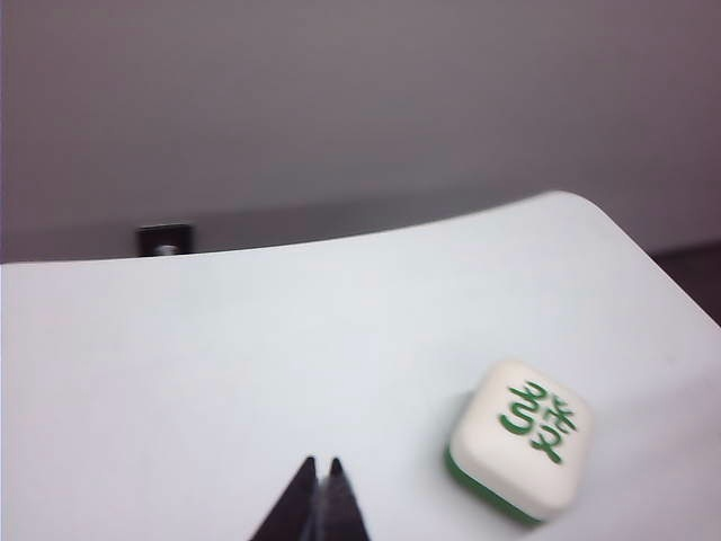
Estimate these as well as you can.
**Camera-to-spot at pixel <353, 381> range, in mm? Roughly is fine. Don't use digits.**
four hundred twenty-two millimetres

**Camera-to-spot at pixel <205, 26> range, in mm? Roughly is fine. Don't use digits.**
six hundred fifty-two millimetres

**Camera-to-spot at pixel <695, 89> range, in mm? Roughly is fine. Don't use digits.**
one thousand sixty-two millimetres

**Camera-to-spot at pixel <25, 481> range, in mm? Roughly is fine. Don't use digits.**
three hundred twelve millimetres

